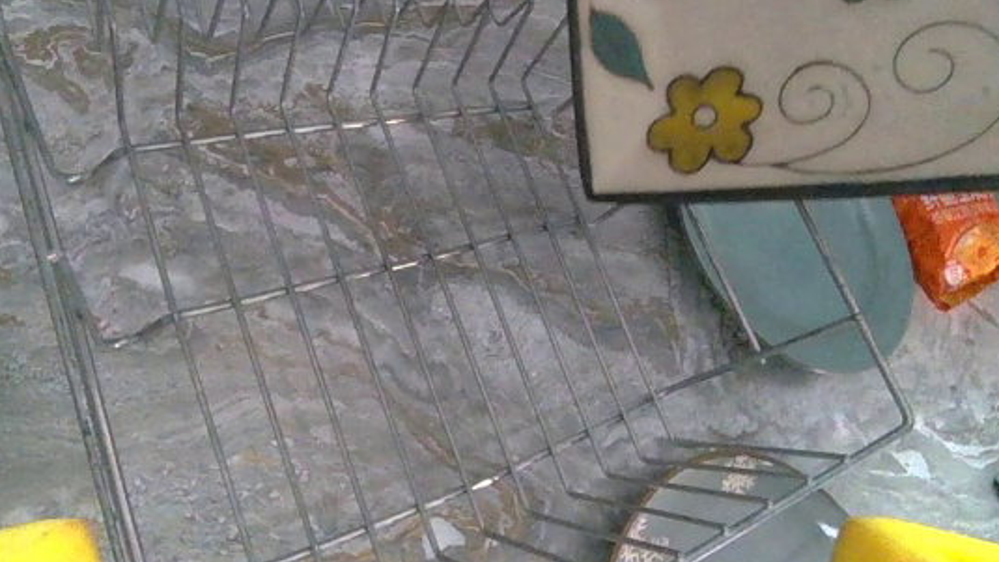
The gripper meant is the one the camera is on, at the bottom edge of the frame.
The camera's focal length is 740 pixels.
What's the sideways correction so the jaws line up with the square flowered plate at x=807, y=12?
5.5 inches to the right.
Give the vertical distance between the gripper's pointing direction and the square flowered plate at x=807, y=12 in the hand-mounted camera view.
1.8 inches up.
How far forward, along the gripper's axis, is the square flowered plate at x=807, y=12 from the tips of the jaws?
9.7 inches.
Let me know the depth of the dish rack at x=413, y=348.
15.0 inches.
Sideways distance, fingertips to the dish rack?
1.0 inches to the left.
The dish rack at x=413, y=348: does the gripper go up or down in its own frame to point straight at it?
Down.
